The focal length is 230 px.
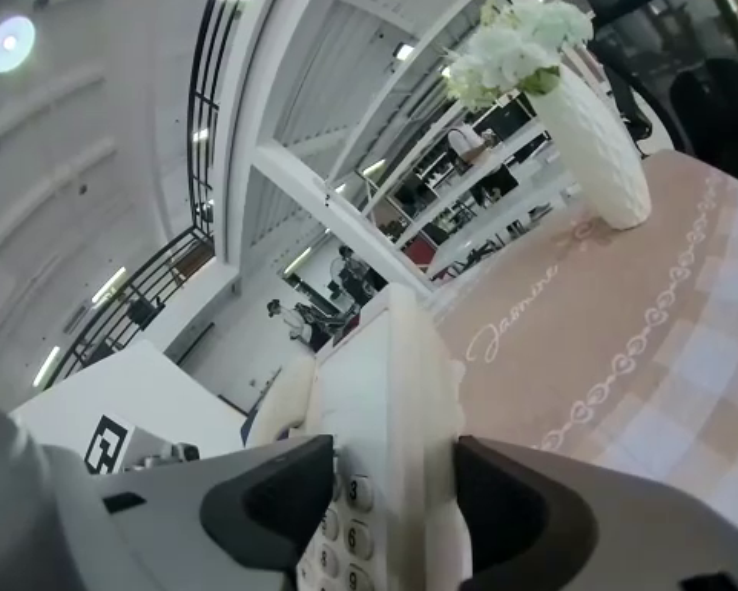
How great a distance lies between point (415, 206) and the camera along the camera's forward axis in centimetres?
627.4

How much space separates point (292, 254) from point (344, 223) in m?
3.592

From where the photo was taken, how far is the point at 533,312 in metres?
0.230

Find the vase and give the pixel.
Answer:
(583, 120)

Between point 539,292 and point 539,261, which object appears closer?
point 539,292

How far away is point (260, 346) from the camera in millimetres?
4397

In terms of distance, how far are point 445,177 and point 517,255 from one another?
6.231 meters

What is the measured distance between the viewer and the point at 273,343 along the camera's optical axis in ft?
14.877

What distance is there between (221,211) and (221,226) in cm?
31.6

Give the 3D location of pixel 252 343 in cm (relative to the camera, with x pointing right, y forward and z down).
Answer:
(-233.9, 435.8, 90.2)

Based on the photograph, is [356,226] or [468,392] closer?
[468,392]

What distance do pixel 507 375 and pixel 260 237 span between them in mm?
4782

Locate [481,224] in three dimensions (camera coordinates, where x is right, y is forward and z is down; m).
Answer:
(0.962, 1.861, -0.639)

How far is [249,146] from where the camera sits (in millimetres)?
1931

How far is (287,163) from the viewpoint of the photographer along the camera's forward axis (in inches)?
79.17

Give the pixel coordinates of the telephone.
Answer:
[392,439]

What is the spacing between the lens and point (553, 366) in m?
0.163

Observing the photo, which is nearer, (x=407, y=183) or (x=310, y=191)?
(x=310, y=191)

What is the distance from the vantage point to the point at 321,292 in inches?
203.10
